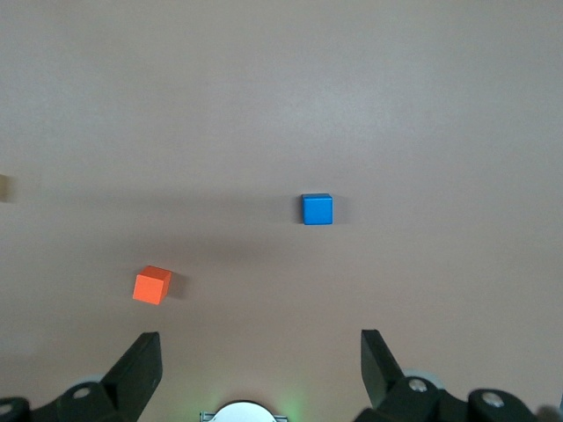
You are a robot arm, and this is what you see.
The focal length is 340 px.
To crop this photo so the blue block at (318, 204) stays in but the orange cube at (153, 280) is cut off, which side should I trim from, left or right?
Answer:
left
In standard image pixel coordinates, would the check x(the orange cube at (153, 280)) < x(the blue block at (318, 204)) pass?
Answer:
yes
